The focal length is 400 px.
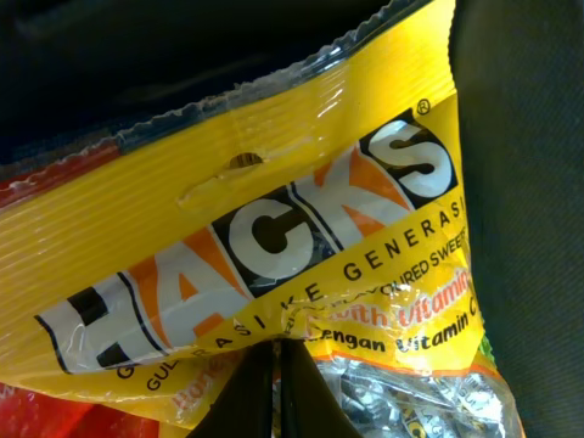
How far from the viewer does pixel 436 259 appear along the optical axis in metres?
0.082

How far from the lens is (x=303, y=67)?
0.070 meters

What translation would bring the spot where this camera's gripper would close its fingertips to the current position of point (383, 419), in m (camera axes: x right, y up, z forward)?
(0.026, -0.012, -0.004)

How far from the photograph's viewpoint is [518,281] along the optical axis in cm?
9.2

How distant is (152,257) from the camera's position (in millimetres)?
73

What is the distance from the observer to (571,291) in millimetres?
78

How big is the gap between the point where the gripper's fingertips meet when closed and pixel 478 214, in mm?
61

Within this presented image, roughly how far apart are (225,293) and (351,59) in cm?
4.9

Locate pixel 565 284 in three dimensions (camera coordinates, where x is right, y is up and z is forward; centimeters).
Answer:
(5.4, -1.3, 7.9)

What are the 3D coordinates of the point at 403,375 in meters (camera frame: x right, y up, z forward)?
(0.025, -0.035, 0.088)

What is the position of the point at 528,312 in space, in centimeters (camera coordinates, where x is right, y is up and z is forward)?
(5.4, -2.1, 9.2)

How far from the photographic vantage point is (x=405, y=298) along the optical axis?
8.2 cm

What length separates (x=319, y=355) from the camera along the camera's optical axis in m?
0.086

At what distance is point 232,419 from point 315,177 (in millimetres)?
45

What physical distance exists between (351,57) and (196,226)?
4.2cm

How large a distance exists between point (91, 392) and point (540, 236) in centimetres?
9.4

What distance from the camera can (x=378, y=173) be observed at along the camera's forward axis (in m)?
0.080

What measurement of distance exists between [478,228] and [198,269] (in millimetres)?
69

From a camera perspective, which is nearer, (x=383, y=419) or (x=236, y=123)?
(x=236, y=123)

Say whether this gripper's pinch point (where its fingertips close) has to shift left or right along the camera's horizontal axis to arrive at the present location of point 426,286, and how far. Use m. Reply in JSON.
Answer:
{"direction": "right", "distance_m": 0.033}

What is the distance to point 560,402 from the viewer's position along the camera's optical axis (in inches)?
3.60

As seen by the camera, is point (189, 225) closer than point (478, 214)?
Yes
